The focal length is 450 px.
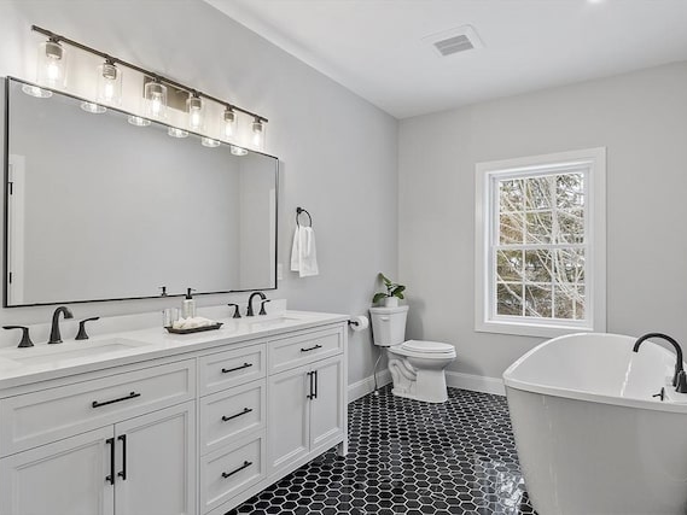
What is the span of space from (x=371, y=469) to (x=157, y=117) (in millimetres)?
2245

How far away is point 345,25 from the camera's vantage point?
2905mm

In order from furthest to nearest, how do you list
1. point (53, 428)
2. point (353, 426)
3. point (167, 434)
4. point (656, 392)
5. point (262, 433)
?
point (353, 426)
point (656, 392)
point (262, 433)
point (167, 434)
point (53, 428)

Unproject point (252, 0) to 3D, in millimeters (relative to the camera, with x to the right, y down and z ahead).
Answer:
(-520, -1482, 2626)

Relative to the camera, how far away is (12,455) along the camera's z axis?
4.40 feet

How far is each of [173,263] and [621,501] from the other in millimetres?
2344

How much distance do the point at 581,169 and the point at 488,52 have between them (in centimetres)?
134

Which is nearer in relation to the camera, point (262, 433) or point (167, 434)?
point (167, 434)

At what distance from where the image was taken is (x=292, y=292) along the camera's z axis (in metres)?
3.23

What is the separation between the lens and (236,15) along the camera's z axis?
2.75 meters

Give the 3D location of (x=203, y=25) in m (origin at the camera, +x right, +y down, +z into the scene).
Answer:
(-0.80, -1.32, 2.61)

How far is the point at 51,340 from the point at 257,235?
133cm

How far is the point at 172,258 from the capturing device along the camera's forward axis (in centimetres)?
244

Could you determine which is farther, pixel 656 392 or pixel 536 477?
pixel 656 392

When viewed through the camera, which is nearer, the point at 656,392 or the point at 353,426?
the point at 656,392

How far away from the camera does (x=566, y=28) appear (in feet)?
9.47

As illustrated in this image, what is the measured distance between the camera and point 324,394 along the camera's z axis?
2.66 metres

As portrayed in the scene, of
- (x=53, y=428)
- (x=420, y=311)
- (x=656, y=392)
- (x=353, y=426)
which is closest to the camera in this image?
(x=53, y=428)

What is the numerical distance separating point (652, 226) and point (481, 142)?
5.12 feet

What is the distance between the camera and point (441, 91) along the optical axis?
3921mm

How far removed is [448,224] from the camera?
4331mm

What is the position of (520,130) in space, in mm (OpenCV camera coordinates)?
(1569, -1119, 3961)

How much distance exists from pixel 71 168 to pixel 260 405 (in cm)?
138
